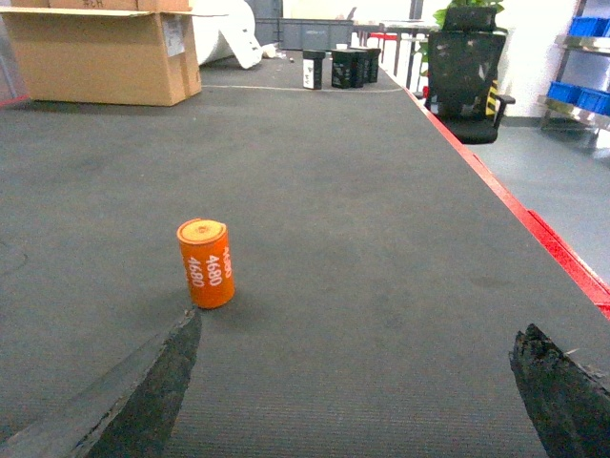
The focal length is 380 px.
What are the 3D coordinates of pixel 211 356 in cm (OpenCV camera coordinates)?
(-8.7, 10.3, 33.3)

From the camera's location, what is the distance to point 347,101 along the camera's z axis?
1.281m

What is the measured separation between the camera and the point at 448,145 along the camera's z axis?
894 mm

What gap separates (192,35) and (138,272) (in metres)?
1.101

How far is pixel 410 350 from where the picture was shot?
0.343 metres

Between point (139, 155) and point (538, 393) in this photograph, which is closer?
point (538, 393)

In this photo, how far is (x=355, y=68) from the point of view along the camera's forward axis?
1.468 meters

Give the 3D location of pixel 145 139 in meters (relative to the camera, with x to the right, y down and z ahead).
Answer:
(-0.381, -0.226, 0.874)

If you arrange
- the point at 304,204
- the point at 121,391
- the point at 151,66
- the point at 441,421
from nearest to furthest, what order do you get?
the point at 121,391 < the point at 441,421 < the point at 304,204 < the point at 151,66

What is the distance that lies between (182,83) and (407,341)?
115.2 cm

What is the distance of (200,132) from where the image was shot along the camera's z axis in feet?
3.048

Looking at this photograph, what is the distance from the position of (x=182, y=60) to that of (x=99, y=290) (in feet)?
3.353

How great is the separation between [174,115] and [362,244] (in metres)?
0.797

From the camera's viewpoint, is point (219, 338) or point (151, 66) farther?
point (151, 66)

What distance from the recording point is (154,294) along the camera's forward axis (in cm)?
40.0

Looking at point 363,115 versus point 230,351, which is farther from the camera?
point 363,115

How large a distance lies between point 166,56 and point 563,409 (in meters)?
1.243

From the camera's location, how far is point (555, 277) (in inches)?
17.53

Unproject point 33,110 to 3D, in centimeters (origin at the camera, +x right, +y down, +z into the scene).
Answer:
(-80.1, -37.0, 109.8)

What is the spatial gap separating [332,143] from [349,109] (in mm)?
355

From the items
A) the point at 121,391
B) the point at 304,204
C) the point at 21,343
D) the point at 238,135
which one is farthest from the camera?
the point at 238,135

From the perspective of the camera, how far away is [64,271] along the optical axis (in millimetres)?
433

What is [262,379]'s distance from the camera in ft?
1.035
